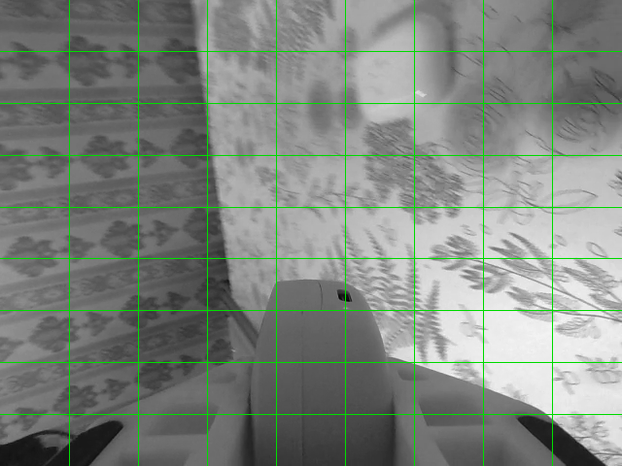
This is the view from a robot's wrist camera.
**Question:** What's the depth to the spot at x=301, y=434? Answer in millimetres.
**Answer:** ~66 millimeters

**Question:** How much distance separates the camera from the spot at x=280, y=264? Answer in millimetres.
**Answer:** ~438 millimeters

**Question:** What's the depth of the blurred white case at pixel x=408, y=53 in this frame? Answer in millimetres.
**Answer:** ~174 millimeters

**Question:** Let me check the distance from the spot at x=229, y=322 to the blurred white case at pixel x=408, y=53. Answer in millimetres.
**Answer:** ~663 millimeters

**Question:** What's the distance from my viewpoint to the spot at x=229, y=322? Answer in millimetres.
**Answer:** ~747 millimeters

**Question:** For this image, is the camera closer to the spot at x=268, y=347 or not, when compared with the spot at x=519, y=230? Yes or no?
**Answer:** Yes

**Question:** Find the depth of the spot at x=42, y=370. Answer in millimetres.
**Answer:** ~642 millimeters

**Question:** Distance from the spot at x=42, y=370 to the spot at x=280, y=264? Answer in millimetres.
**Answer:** ~513 millimeters

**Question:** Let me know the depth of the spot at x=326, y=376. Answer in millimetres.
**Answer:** ~71 millimeters

